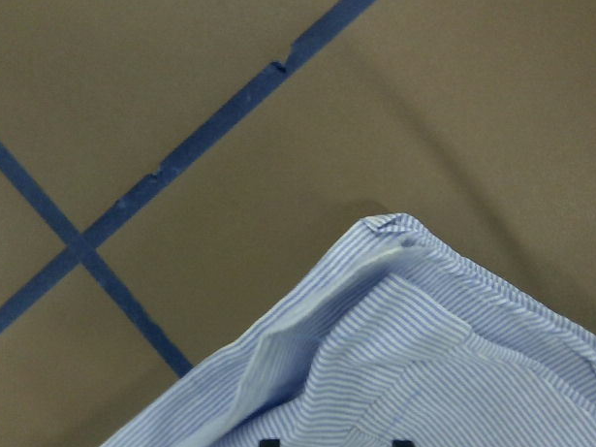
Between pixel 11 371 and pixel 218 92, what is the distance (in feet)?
0.581

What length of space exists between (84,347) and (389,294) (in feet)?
0.500

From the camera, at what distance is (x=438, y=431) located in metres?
0.191

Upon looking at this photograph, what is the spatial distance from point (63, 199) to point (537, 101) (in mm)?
215

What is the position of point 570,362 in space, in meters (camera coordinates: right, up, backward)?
(0.116, -0.059, -0.190)

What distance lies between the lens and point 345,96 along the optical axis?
0.191 metres

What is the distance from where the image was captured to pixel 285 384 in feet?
0.637

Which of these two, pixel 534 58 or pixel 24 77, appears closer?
pixel 534 58

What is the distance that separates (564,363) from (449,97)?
123 mm

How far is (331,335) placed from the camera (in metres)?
0.180

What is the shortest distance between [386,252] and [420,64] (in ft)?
0.262

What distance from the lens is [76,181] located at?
21.0 cm

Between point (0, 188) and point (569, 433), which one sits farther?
point (0, 188)

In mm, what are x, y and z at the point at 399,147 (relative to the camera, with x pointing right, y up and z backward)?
(44, 32, -192)

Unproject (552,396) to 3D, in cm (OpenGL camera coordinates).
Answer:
(10.6, -7.2, -18.6)

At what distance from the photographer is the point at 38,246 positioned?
0.217 meters

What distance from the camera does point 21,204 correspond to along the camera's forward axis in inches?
8.46

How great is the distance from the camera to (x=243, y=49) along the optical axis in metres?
0.193

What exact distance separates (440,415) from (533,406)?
0.123ft

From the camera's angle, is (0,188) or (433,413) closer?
(433,413)

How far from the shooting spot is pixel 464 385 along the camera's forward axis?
18.8cm
